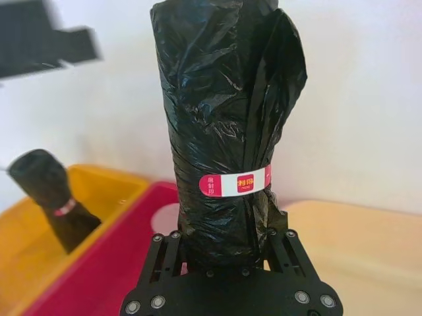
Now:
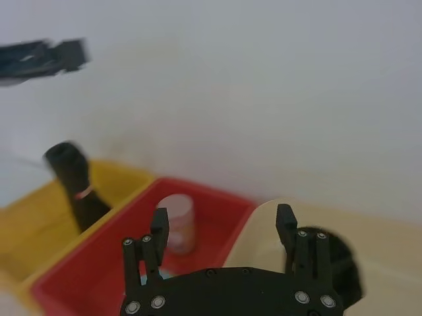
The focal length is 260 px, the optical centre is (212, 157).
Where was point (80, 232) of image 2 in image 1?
[66, 252]
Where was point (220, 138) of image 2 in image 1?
hidden
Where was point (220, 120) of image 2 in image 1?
hidden
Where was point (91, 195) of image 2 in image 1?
[75, 209]
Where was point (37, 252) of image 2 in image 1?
[16, 281]
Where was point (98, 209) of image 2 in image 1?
[85, 224]
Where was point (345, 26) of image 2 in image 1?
out of view
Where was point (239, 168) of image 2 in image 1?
hidden
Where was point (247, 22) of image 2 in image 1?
out of view
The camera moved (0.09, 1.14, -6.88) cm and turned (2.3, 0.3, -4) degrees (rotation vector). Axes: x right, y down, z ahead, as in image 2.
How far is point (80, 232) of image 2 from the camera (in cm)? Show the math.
Same point in image 1: (66, 252)
Lens distortion: small
Corrected for the turn = (66, 252) rotated by (-2.3, -0.3, 4) degrees = (55, 254)
Disparity in x = 55 − 80 = -25 px
Pixels from centre = 55 − 212 = -157 px
Depth = (focal length × move right − pixels from centre × move ahead) / disparity = (260 × 0.09 − (-157) × (-6.88)) / (-25) = (23.4 − 1080.16) / (-25) = -1056.76 / (-25) = 42.3 cm
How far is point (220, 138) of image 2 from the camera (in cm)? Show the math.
Same point in image 1: hidden, so can't triangulate
Depth by eye ≈ 38.5 cm
